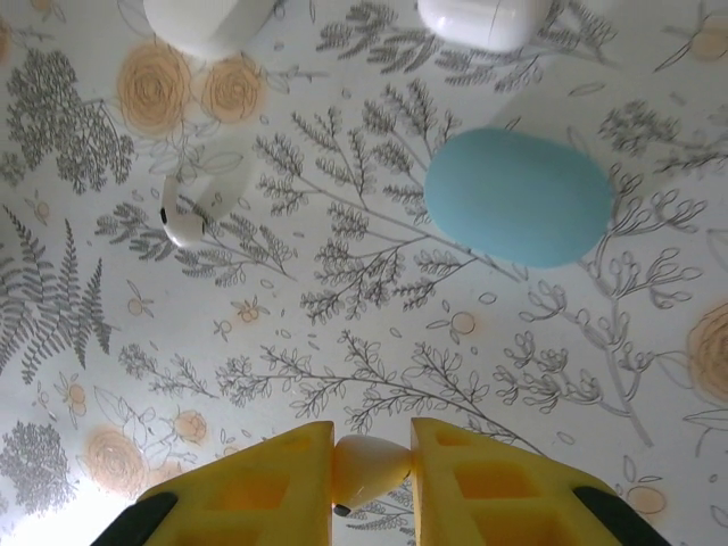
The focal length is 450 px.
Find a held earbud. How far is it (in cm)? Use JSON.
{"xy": [370, 472], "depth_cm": 8.9}
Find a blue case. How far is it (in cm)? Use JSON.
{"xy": [520, 196], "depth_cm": 13.9}
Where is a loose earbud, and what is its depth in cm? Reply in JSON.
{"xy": [183, 230], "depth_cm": 19.4}
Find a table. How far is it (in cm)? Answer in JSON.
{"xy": [342, 319], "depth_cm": 19.0}
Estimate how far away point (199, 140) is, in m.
0.20
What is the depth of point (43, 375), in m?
0.24
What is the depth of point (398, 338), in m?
0.18
